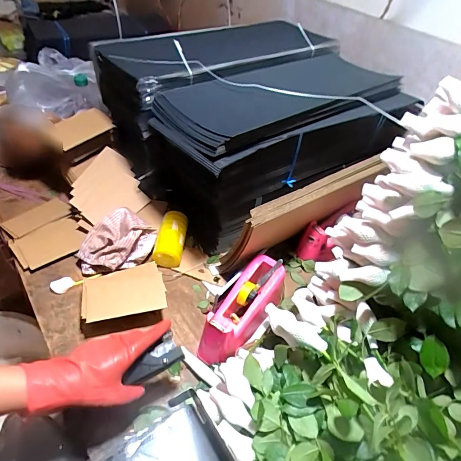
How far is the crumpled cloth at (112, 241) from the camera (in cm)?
73.5
